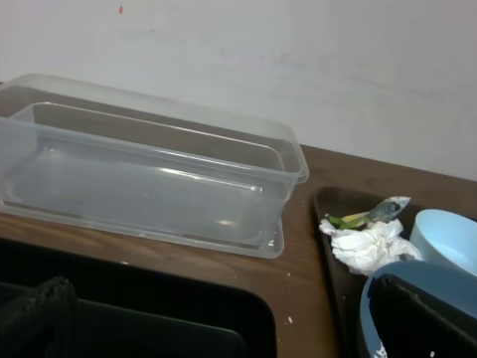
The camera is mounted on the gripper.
Using clock directions with 12 straight ahead, is the white napkin seen at (368, 249) nearer 3 o'clock or 9 o'clock for someone behind the camera facing the same way?
A. 3 o'clock
B. 9 o'clock
-> A
Pulling the white napkin seen at (368, 249) to centre it in the picture: is the leading edge its left or right side?
A. right
B. left
-> B
Does the left side of the frame lie nearer to the light-blue bowl seen at (458, 244) than the right side does?
A. yes
B. no
-> B
